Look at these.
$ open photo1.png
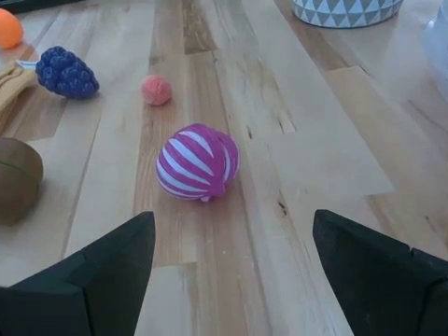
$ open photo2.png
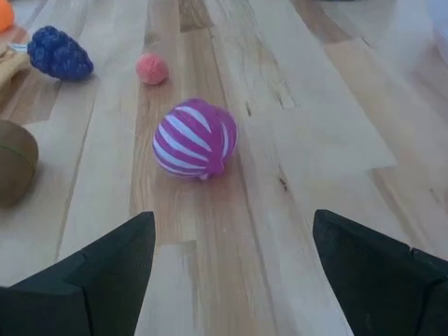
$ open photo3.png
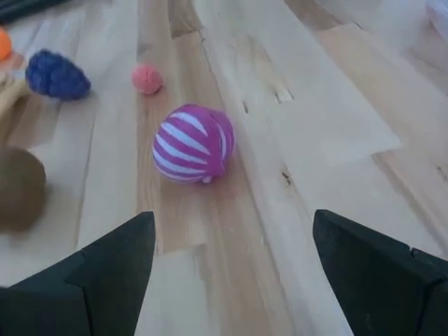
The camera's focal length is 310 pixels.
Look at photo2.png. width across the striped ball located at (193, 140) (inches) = 2
